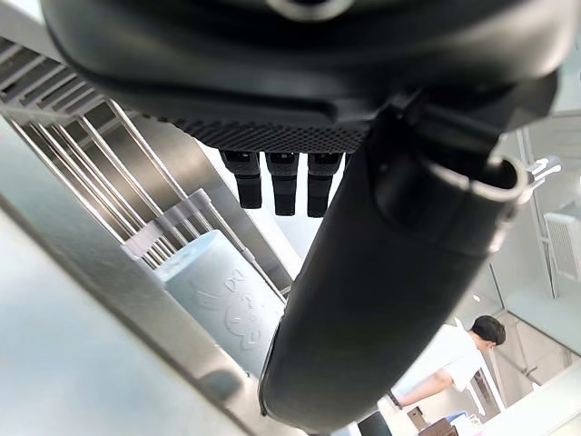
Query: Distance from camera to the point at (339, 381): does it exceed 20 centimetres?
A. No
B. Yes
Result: A
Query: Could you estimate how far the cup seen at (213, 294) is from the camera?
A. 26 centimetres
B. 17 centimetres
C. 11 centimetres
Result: B
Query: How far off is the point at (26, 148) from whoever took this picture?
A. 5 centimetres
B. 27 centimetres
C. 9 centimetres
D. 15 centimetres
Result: C
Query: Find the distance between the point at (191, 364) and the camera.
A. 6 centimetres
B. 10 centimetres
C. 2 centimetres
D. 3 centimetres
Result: B
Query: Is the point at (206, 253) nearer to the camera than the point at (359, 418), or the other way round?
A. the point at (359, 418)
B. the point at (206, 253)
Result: A
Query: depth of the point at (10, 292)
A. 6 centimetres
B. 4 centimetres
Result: A
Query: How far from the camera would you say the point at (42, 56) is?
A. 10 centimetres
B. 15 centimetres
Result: B
